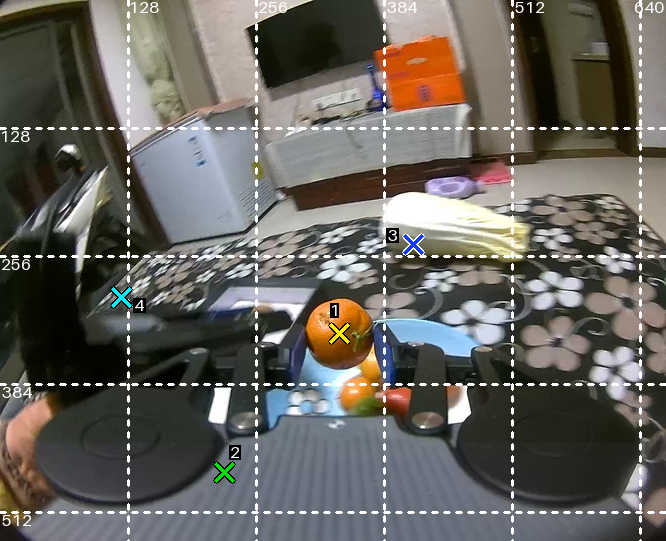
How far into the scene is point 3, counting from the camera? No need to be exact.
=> 41 centimetres
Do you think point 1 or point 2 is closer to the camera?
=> point 2
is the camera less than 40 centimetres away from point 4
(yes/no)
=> no
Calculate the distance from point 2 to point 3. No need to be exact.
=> 39 centimetres
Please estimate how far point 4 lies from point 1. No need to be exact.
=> 72 centimetres
